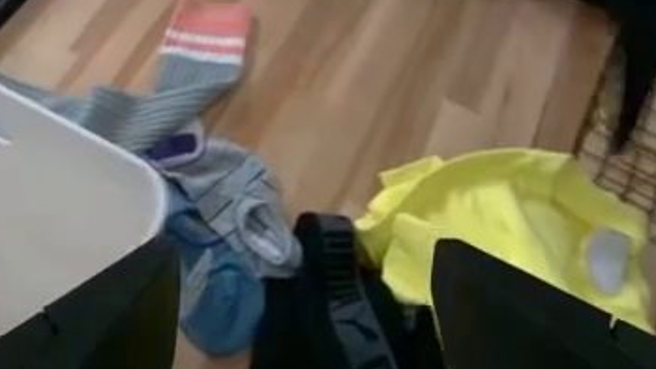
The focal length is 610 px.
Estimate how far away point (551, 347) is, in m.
0.069
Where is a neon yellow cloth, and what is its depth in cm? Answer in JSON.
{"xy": [514, 201], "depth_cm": 47.0}
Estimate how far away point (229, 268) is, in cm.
48.2
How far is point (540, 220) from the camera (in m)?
0.475
